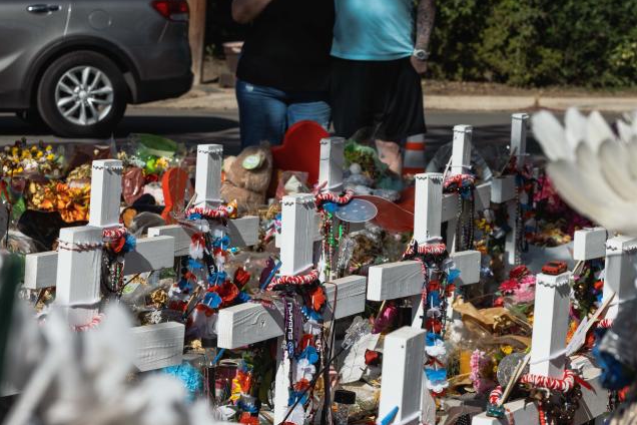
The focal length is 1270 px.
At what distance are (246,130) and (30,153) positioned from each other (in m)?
0.94

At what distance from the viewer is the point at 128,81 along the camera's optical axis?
31.8 feet

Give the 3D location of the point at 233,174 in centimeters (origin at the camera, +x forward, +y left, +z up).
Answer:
(454, 30, 13)

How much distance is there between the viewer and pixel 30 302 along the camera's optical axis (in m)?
3.35

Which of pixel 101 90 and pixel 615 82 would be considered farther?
pixel 615 82

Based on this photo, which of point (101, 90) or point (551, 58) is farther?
point (551, 58)

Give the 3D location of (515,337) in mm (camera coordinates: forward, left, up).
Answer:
(3360, -520, -329)

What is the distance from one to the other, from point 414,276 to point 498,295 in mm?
737

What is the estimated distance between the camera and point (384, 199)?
13.6 feet

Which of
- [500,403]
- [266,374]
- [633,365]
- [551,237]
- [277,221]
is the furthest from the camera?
[551,237]

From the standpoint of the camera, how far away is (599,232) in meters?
3.45

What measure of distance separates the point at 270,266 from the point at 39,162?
1.75m

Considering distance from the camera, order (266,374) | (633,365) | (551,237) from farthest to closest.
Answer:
(551,237) → (266,374) → (633,365)

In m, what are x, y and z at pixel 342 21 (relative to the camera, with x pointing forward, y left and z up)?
(5.50, -0.10, 0.83)

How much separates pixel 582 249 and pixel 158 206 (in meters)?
1.73

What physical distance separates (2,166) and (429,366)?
7.46 ft

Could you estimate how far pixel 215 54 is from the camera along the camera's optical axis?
18.9 m

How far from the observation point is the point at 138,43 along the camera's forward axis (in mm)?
9648

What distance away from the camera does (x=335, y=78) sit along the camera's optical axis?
18.1ft

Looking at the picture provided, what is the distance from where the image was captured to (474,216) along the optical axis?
185 inches

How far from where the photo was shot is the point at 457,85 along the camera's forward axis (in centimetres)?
1687

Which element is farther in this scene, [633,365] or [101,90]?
[101,90]

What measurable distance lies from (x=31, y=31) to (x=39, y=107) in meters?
0.56
